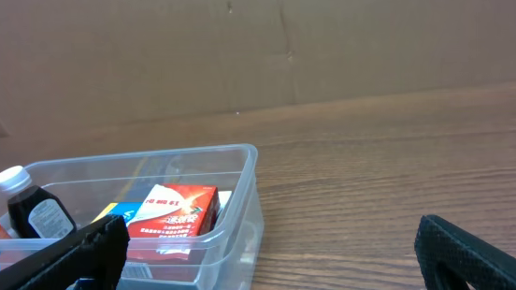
Prompt: Horizontal alignment with the container at (93, 181) requires moving which way, left or right? Answer in a sentence.
Response: To grasp the container at (93, 181), the jaws have to slide left.

Prompt: fingertips to the dark bottle under 10 in? Return a boolean.
Response: false

Prompt: Determine if the end effector, advanced 20 in along its pointing direction, would still be short of the container at (93, 181). Return a boolean.
Response: false

